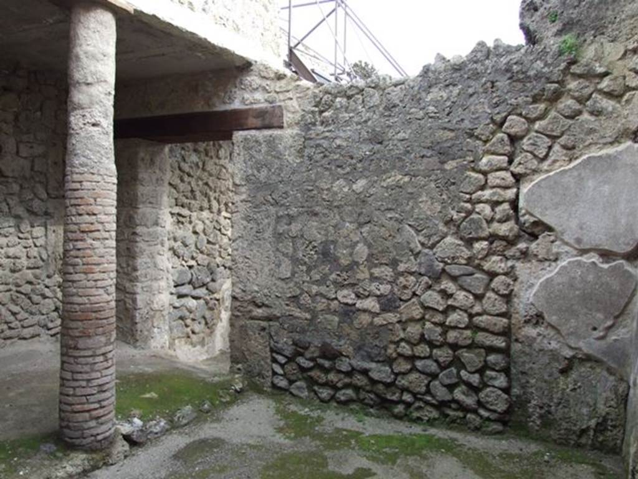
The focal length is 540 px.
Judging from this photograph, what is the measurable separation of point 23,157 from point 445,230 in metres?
4.28

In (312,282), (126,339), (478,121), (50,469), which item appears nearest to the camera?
(50,469)

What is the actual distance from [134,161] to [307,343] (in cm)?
294

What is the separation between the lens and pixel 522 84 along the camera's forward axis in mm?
3531

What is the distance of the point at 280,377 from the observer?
4.57m

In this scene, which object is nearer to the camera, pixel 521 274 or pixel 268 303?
pixel 521 274

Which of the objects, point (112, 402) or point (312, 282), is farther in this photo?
point (312, 282)

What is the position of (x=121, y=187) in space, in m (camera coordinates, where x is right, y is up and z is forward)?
(-2.18, 0.57, 6.00)

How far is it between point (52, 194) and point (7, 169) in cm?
52

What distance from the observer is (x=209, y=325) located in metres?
7.25

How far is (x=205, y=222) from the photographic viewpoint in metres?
7.03

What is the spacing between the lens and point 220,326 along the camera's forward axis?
7.50m

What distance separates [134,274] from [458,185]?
3778 millimetres

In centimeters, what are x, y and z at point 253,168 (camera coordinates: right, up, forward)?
(-56, 61, 466)

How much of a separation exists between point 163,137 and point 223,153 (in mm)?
1896

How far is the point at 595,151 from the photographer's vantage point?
10.9ft

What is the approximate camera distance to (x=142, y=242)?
19.7 ft

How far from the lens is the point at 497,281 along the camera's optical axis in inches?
143

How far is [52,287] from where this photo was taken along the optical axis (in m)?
5.81

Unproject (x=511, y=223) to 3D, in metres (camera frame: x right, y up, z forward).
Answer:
(1.27, 0.11, 3.60)

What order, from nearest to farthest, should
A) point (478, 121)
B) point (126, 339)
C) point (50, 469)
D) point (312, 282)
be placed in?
point (50, 469), point (478, 121), point (312, 282), point (126, 339)

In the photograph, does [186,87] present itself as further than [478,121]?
Yes

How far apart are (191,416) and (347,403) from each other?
120cm
